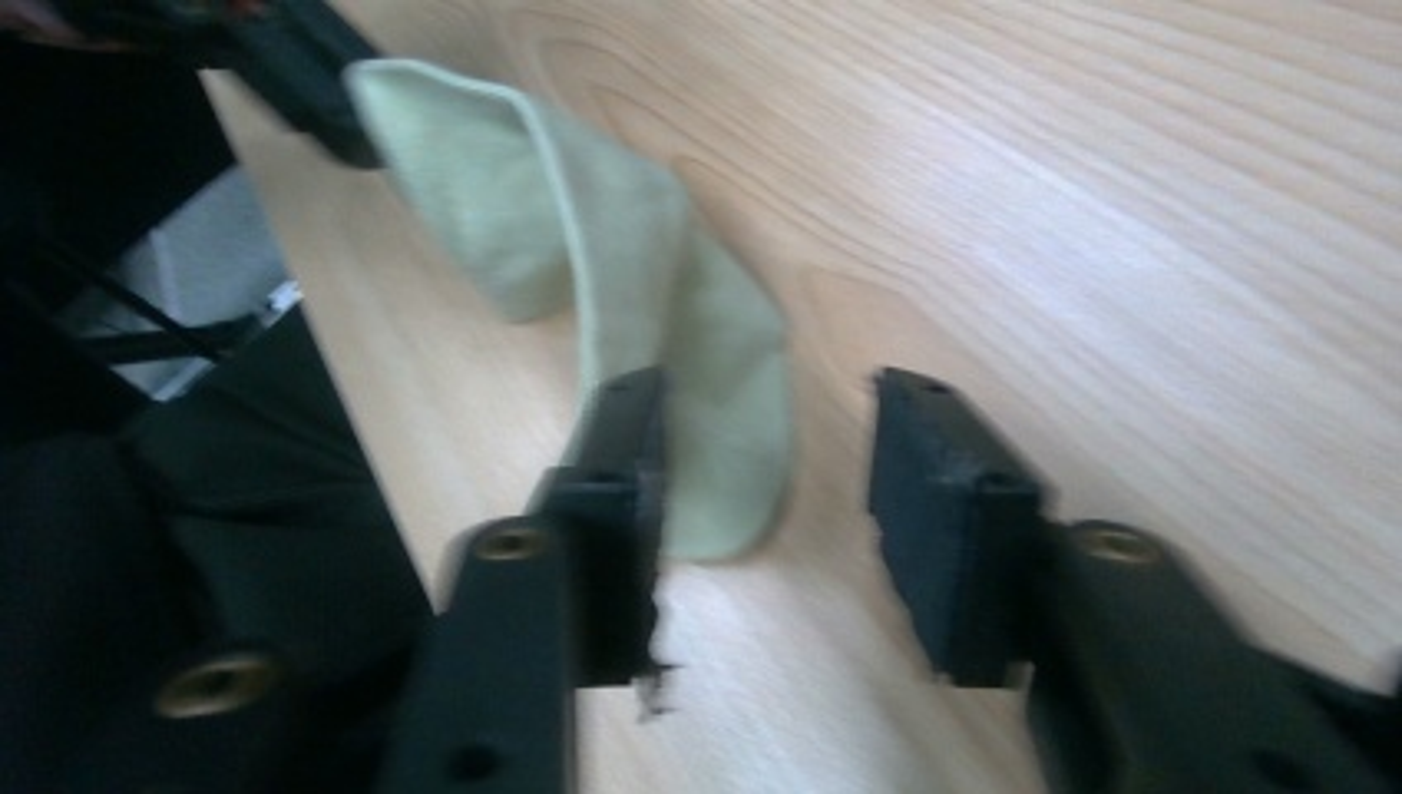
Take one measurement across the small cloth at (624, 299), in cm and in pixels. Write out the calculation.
Real size ≈ 12.2 cm
Endpoints: (461, 77), (775, 503)
Apparent size = sqrt((775 - 461)^2 + (503 - 77)^2) = 529 px
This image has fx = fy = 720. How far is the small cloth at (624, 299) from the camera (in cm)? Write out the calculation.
Depth = focal length * real size / apparent size = 720 * 12.2 / 529 = 16.6 cm
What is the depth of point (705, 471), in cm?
16.2
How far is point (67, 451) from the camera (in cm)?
26.5
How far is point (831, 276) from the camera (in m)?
0.17
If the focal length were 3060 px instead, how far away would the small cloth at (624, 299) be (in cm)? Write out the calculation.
Depth = focal length * real size / apparent size = 3060 * 12.2 / 529 = 70.6 cm
